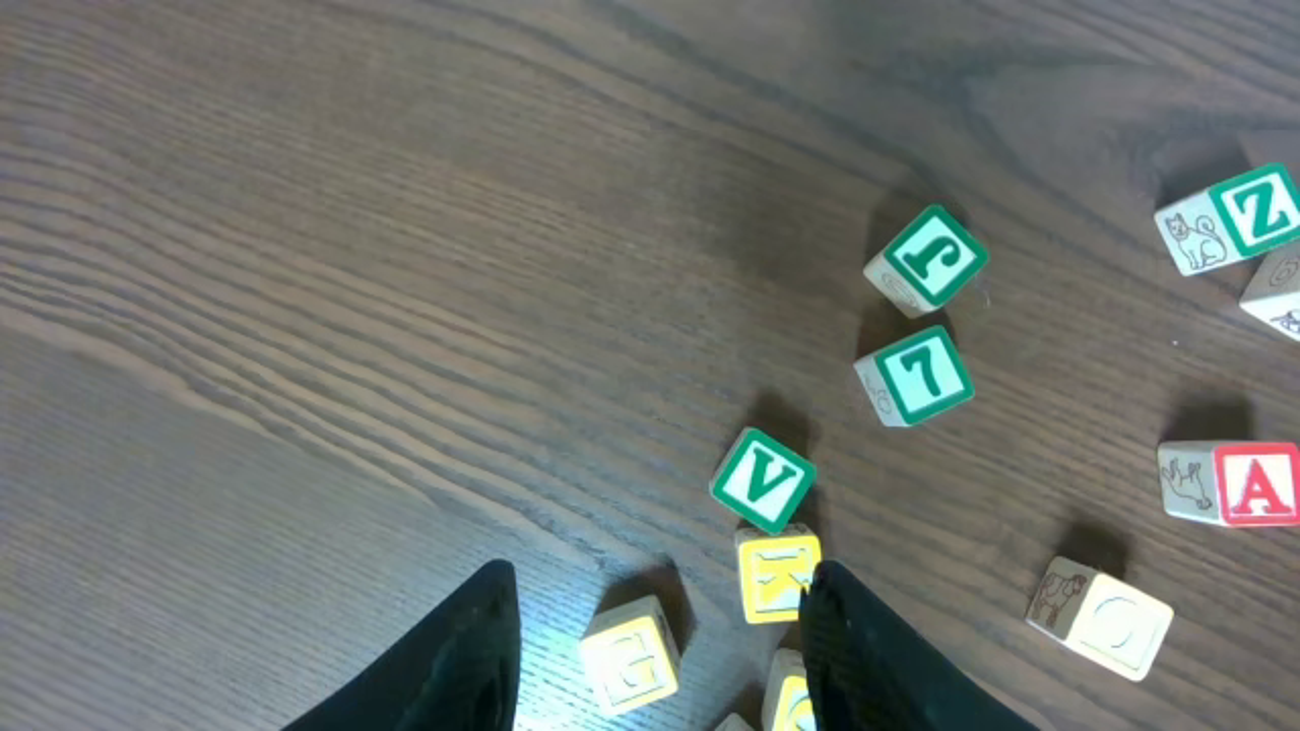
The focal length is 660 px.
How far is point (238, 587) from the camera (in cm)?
28.7
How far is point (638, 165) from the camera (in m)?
0.292
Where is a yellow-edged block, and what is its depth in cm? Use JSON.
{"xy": [778, 559], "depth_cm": 24.5}
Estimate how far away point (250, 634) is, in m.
0.285
